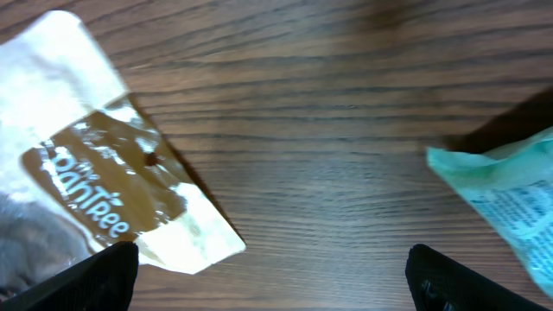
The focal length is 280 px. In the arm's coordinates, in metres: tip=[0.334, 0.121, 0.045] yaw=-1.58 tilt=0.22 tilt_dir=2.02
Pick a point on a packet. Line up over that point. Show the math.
Packet: at (98, 189)
Going straight down, the gripper lands at: (295, 172)
Gap right in the picture ≈ -0.112 m
Gap up in the picture ≈ -0.020 m
Picture right, in the arm's axes = (cos(yaw), sin(yaw)) = (cos(-1.58), sin(-1.58)) = (-0.009, -1.000)
Picture up, in the arm's axes = (-sin(yaw), cos(yaw)) = (1.000, -0.009)
Move = gap right × picture right + gap up × picture up = -0.112 × (-0.009, -1.000) + (-0.020) × (1.000, -0.009) = (-0.019, 0.112) m
Goal = tip + move = (0.334, 0.121) + (-0.019, 0.112) = (0.315, 0.233) m
Distance to move = √((-0.019)² + 0.112²) = 0.114 m
Lined up already (within 0.02 m)? 0.114 ≥ 0.02, so no
